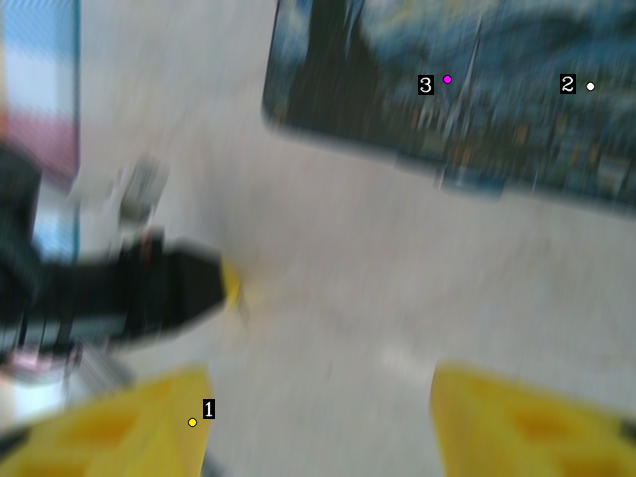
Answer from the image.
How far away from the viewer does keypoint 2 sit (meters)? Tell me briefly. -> Somewhere near 0.10 m.
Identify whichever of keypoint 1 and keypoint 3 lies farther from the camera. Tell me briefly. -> Keypoint 3, by depth.
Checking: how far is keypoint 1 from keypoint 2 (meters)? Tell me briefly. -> Roughly 0.13 m in a straight line.
